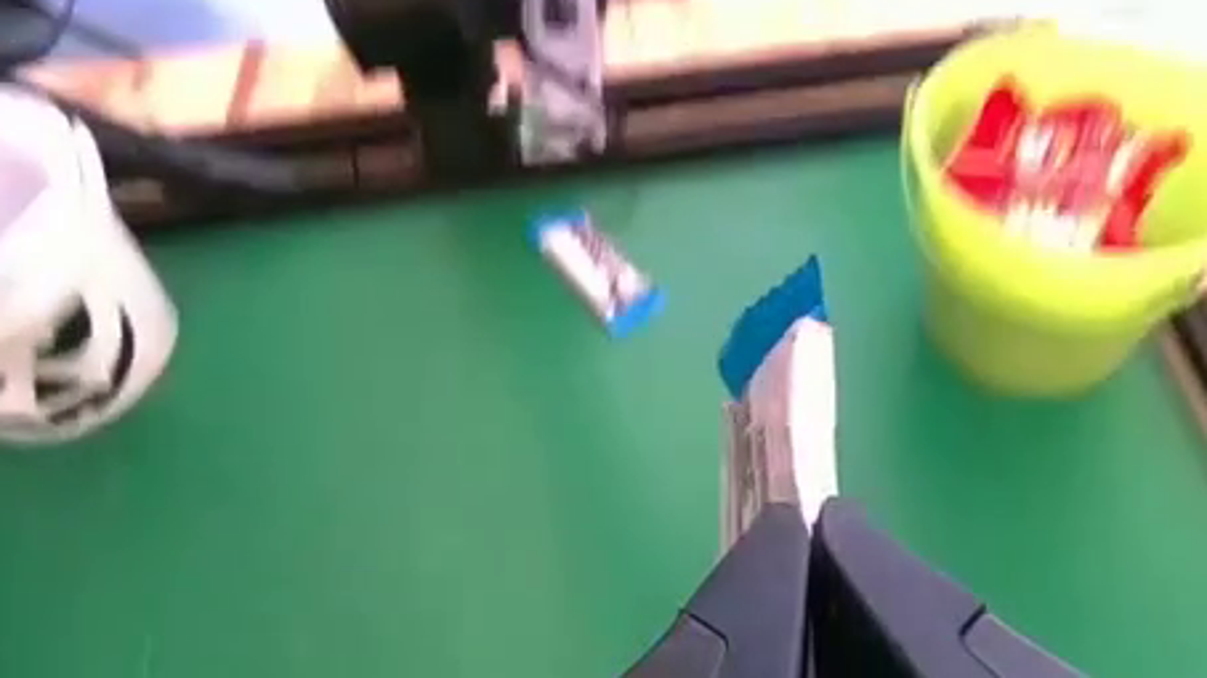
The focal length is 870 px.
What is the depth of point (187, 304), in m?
0.479
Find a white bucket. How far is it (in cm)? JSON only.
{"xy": [17, 299], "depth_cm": 36.6}
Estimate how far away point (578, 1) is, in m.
0.583
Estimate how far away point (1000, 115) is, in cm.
39.2
